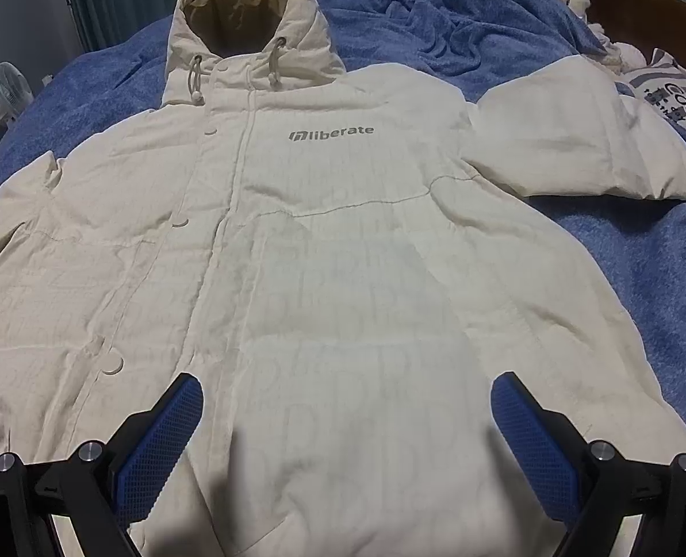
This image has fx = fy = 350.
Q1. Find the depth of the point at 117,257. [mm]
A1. 246 millimetres from the camera.

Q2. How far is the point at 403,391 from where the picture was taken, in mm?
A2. About 141 millimetres from the camera.

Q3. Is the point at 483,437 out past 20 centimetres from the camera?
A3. Nope.

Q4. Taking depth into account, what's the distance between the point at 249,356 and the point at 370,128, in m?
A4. Estimated: 0.249 metres.

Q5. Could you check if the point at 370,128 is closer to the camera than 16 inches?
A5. Yep.

